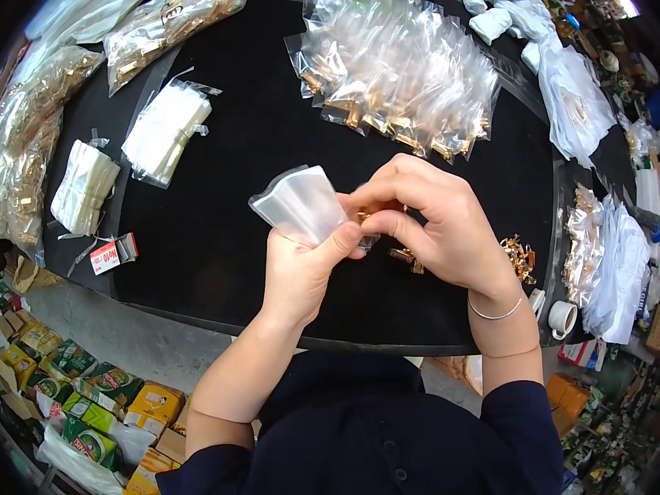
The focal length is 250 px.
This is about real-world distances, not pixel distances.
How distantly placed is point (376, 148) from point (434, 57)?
159 millimetres

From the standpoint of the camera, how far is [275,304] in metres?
0.21

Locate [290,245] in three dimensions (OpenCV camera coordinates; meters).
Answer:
(-0.034, -0.002, 0.212)

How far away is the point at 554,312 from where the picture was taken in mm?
357

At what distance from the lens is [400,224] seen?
0.591 ft

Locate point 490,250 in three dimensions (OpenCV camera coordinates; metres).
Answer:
(0.112, 0.001, 0.151)

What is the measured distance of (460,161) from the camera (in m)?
0.30

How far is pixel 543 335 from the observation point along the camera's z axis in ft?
1.22

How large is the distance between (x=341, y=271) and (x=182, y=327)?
0.97 metres

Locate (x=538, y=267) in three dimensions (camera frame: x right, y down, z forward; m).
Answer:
(0.384, 0.035, 0.347)

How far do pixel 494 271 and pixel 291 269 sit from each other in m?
0.16

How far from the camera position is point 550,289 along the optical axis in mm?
362

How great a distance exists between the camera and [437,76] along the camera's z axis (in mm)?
248

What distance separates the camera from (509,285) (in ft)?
0.58

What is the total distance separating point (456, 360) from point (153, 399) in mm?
1256

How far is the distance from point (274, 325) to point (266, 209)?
0.329 feet

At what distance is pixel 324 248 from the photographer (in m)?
0.21
